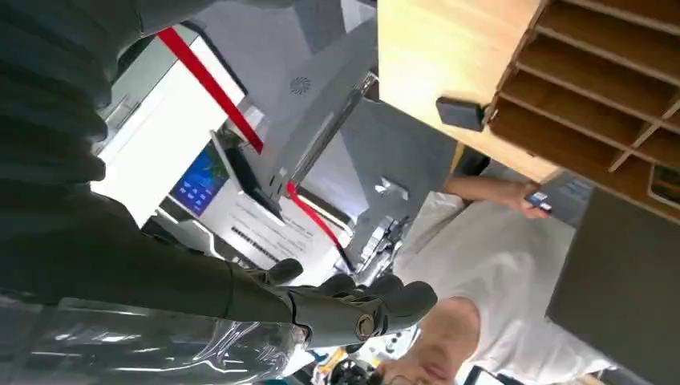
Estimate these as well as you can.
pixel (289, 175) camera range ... 150 centimetres.
